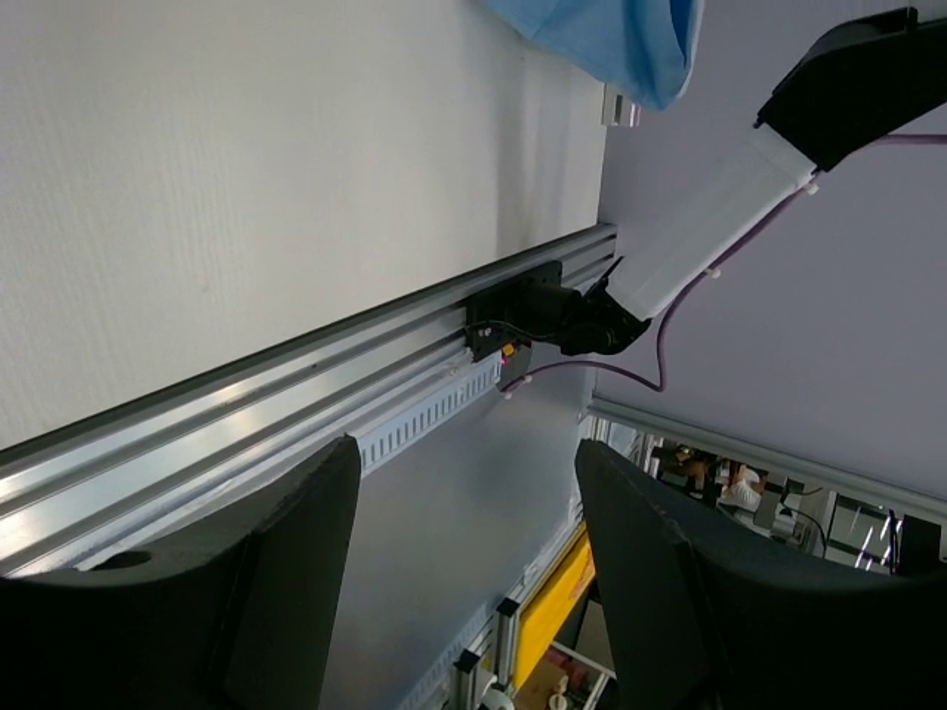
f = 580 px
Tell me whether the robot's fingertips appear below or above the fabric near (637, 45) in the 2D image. The robot's fingertips appear below the fabric near (637, 45) in the 2D image.
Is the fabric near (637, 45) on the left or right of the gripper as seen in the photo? My answer: right.
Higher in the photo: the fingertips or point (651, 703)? The fingertips are higher in the photo.
